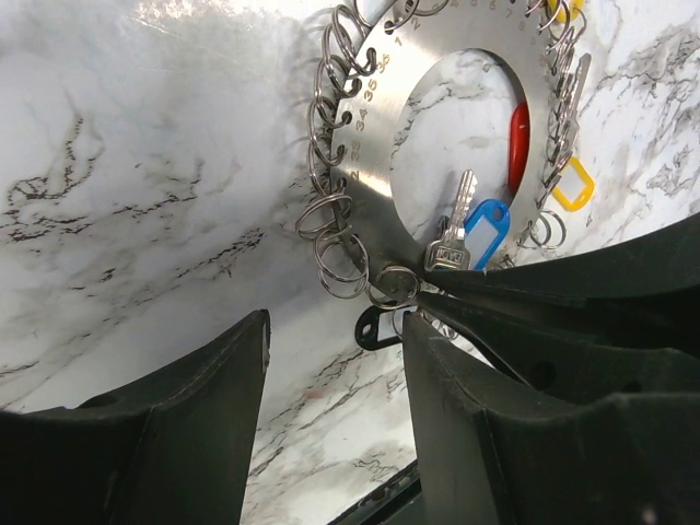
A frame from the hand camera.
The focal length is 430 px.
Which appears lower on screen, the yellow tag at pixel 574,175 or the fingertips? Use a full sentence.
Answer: The fingertips are lower in the frame.
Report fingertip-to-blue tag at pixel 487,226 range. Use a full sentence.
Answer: Distance from the claw tips to the blue tag at pixel 487,226 is estimated at 9.7 cm.
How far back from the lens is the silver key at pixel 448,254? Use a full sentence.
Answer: Looking through the camera, the silver key at pixel 448,254 is about 19.4 cm away.
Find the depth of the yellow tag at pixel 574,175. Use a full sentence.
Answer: In this image, the depth of the yellow tag at pixel 574,175 is roughly 25.8 cm.
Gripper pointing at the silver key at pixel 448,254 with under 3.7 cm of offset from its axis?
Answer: No
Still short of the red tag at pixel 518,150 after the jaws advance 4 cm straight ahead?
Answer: Yes
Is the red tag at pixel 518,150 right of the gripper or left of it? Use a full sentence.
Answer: To reach the red tag at pixel 518,150, the hand has to go right.
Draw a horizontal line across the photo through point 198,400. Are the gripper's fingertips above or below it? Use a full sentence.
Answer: The gripper's fingertips appear above point 198,400 in the photo.
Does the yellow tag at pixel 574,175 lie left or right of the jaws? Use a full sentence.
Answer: To reach the yellow tag at pixel 574,175, the hand has to go right.
